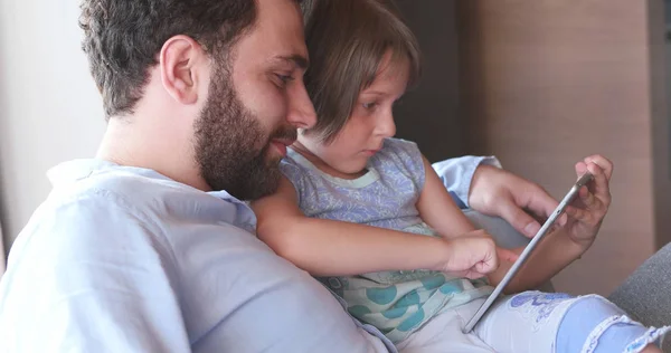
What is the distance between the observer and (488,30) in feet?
8.45

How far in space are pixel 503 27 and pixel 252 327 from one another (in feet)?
6.37

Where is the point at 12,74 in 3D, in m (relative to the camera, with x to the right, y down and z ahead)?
(-0.53, -0.17, 1.29)

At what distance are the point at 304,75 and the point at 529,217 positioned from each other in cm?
53

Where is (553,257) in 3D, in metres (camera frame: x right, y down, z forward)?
(0.40, 0.15, 1.43)

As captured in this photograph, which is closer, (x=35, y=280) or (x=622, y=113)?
(x=35, y=280)

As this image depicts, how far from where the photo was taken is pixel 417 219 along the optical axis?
1332mm

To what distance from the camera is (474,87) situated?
2609 millimetres

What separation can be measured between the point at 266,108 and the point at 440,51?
5.18ft

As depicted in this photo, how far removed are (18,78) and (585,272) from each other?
1883mm

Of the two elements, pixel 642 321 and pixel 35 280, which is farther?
pixel 642 321

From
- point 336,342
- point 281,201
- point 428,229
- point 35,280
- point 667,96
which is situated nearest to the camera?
point 35,280

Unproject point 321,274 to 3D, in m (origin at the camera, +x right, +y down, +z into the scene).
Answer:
(-0.02, 0.13, 1.06)

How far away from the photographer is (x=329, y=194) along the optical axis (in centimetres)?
122

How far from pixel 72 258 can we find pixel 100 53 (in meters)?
0.40

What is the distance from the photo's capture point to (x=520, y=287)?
1.41 metres

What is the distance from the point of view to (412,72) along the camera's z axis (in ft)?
4.29

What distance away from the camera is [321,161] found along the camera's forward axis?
4.22 ft

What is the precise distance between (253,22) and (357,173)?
1.27ft

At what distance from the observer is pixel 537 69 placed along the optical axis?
2.51 meters

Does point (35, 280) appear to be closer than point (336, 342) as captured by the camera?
Yes

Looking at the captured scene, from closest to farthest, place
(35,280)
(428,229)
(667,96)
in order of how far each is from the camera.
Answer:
(35,280) → (428,229) → (667,96)

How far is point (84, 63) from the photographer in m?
1.35
